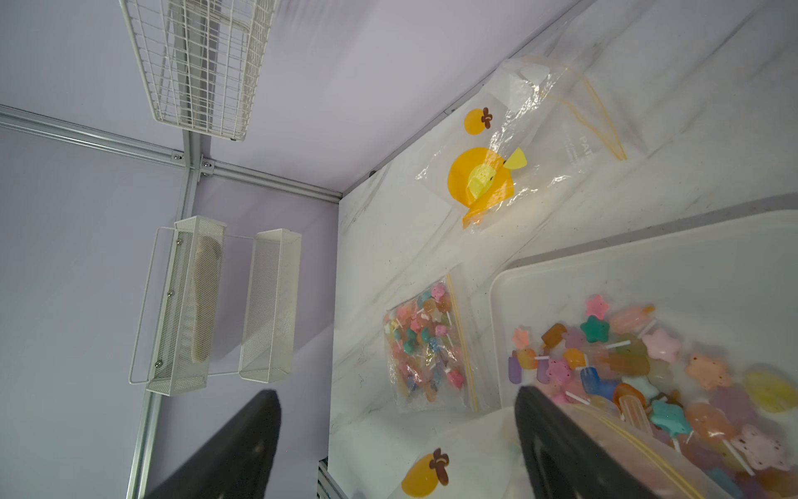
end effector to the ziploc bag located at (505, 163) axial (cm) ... 27.1
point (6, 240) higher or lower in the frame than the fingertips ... higher
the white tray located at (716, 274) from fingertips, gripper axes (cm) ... right 24.5, down 2.7, forward 12.0
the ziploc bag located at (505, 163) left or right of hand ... right
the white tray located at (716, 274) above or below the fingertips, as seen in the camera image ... above
